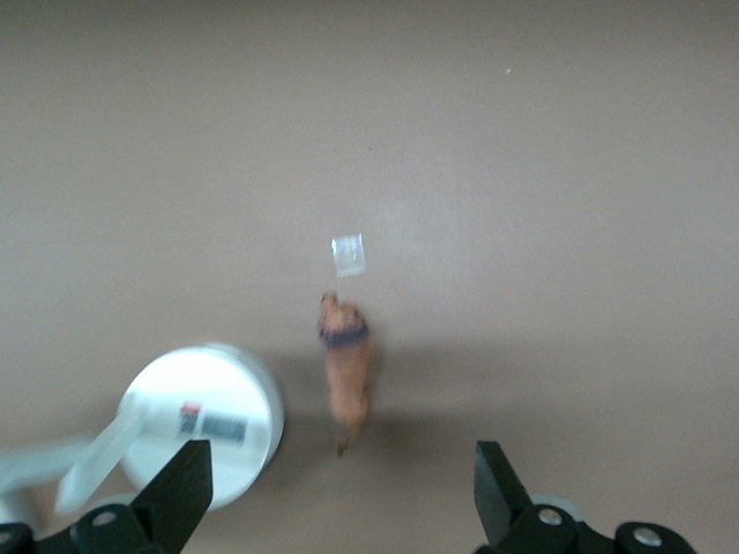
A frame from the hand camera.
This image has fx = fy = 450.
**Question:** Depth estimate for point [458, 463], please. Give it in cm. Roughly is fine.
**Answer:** 35 centimeters

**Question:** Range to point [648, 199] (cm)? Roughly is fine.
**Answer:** 35 centimeters

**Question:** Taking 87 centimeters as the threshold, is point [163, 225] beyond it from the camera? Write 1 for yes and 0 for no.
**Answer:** 0

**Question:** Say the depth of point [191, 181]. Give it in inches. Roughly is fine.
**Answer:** 14 inches

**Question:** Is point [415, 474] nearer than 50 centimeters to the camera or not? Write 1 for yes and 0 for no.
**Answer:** 1

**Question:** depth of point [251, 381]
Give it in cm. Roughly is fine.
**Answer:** 33 centimeters

